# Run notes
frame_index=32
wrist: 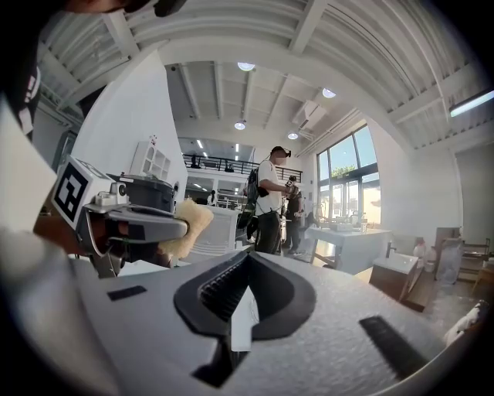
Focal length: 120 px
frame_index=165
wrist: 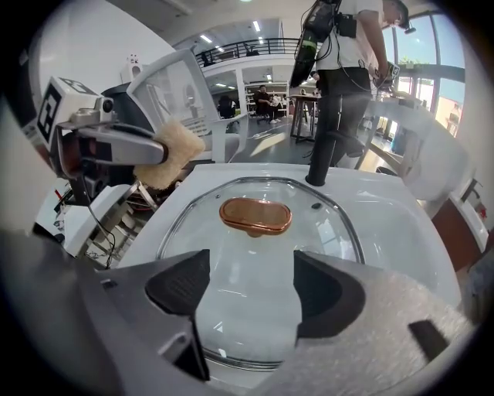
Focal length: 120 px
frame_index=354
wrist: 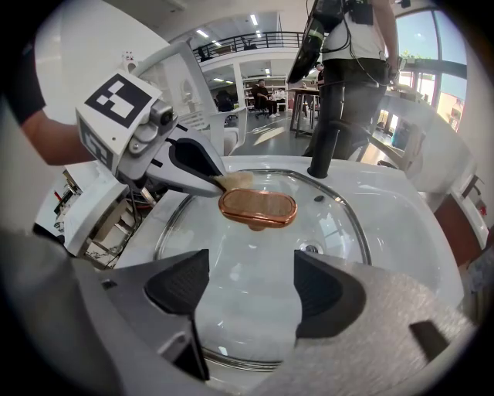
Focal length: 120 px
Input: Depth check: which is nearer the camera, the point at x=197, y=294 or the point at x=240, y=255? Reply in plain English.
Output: Between the point at x=197, y=294 and the point at x=240, y=255, the one more in the foreground is the point at x=197, y=294.
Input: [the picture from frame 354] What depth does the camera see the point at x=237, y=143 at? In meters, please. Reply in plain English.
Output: The estimated depth of the point at x=237, y=143 from the camera is 0.73 meters.
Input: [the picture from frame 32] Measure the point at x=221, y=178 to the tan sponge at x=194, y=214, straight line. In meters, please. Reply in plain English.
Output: The distance from the point at x=221, y=178 to the tan sponge at x=194, y=214 is 6.03 meters.
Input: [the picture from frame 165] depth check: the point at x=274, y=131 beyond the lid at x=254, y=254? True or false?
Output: true
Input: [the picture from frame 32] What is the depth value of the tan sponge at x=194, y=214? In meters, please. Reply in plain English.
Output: From the lens, the tan sponge at x=194, y=214 is about 0.15 meters away.
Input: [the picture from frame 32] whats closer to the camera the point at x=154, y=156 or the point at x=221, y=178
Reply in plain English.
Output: Of the point at x=154, y=156 and the point at x=221, y=178, the lower depth value goes to the point at x=154, y=156.
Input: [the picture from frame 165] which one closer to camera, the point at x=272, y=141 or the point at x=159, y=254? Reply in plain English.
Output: Depth-wise, of the point at x=272, y=141 and the point at x=159, y=254, the nearer is the point at x=159, y=254.
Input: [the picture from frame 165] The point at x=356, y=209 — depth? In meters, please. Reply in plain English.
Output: The scene depth at the point at x=356, y=209 is 0.19 meters.
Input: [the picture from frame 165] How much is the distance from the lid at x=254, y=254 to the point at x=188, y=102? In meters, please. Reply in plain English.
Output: The actual distance between the lid at x=254, y=254 and the point at x=188, y=102 is close to 0.61 meters.
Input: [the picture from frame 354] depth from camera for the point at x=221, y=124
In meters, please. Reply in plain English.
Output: Along the camera's viewing axis, the point at x=221, y=124 is 0.47 meters out.
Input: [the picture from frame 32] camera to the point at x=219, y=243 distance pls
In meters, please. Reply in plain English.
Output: Relative to the camera, the point at x=219, y=243 sits at a depth of 0.80 meters.
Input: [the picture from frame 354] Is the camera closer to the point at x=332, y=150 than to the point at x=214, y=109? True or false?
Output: true
